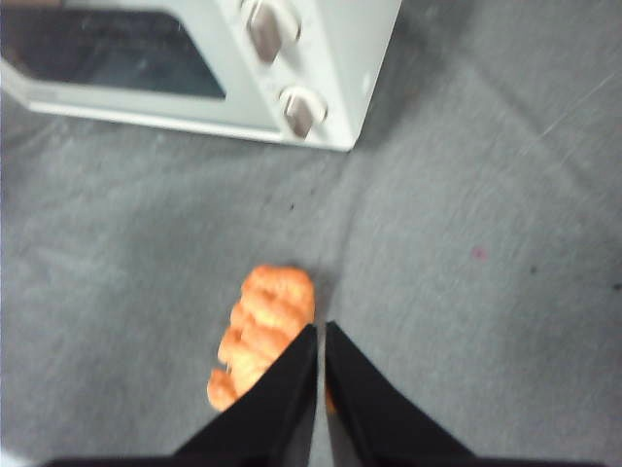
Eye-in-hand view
Compute the depth of the surface at x=392, y=121 in camera coordinates. Report lengths in cm. -> I'd say 39.3 centimeters.
How far into the scene is the surface at x=172, y=274, counting from the camera? Report lengths in cm. -> I'd estimate 37.6 centimeters.
I'm trying to figure out if the surface at x=608, y=341 or the surface at x=274, y=229 is closer to the camera. Which? -> The surface at x=608, y=341.
What distance separates the surface at x=413, y=335 from the camera? Report lengths in cm. -> Somewhere near 31.2 centimeters.
So how far away from us is the surface at x=536, y=48 in this picture? Report lengths in cm. -> Its depth is about 39.2 centimeters.
How long would a straight line from the surface at x=215, y=166 to the surface at x=536, y=48 be? Report lengths in cm. -> 31.0 centimeters or so.
